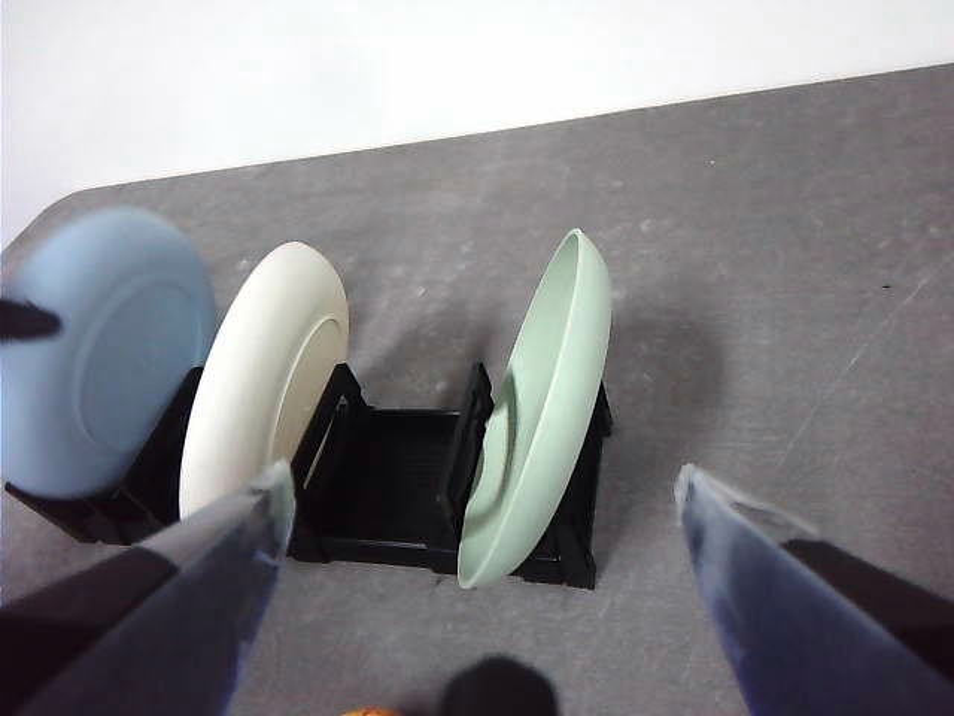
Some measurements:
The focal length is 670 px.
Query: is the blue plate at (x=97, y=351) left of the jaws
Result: Yes
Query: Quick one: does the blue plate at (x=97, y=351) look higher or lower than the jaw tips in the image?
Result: Higher
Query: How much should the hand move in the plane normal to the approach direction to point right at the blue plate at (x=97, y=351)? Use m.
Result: Left 0.235 m and down 0.072 m
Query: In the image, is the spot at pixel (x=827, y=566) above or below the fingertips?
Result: Below
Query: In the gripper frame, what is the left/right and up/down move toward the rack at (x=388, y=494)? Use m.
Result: Left 0.069 m and down 0.187 m
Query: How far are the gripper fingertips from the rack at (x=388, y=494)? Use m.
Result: 0.349 m
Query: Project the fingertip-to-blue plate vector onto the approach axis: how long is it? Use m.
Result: 0.266 m
